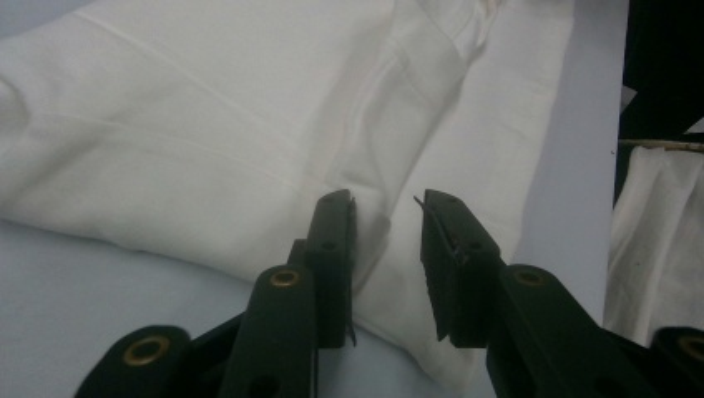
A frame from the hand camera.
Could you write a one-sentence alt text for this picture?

A dark two-jawed gripper reaches toward loosely folded white fabric lying on a pale surface.

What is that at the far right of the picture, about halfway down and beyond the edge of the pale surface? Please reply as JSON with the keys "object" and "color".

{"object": "piece of fabric", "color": "white"}

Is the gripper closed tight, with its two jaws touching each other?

No, there is an open gap between the two jaws.

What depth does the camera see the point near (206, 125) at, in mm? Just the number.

117

